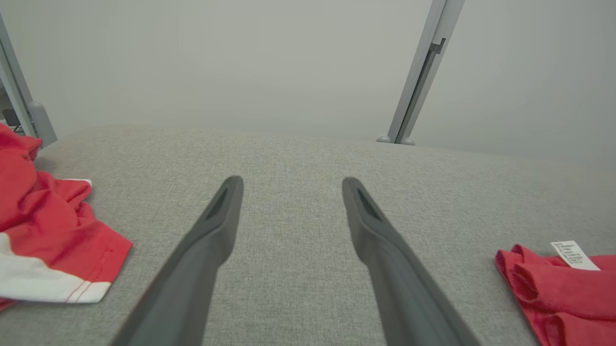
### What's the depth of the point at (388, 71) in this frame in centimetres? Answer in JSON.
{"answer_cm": 63.2}

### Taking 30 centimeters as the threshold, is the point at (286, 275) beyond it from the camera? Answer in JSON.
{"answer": false}

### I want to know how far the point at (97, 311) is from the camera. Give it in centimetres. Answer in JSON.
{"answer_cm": 16.2}

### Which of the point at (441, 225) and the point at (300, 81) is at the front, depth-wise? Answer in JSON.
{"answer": "point at (441, 225)"}

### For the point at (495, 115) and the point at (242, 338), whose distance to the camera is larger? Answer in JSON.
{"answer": "point at (495, 115)"}

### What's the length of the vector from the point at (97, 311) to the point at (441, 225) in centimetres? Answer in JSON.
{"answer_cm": 29.2}

